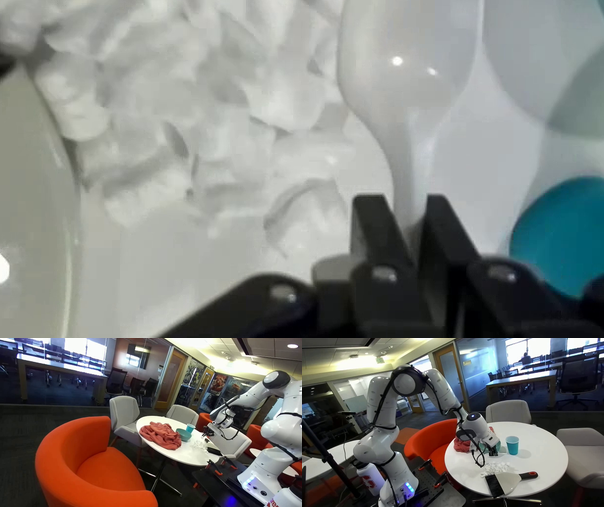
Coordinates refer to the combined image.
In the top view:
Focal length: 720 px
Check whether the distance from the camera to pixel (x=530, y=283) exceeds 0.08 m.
Yep.

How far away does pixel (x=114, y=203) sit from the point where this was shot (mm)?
Approximately 239 mm.

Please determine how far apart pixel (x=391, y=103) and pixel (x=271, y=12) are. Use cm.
Approximately 8.1 cm.

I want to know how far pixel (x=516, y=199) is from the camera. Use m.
Approximately 0.342 m.

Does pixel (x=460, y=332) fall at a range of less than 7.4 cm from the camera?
Nope.

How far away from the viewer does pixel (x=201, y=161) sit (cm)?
Approximately 25.1 cm.

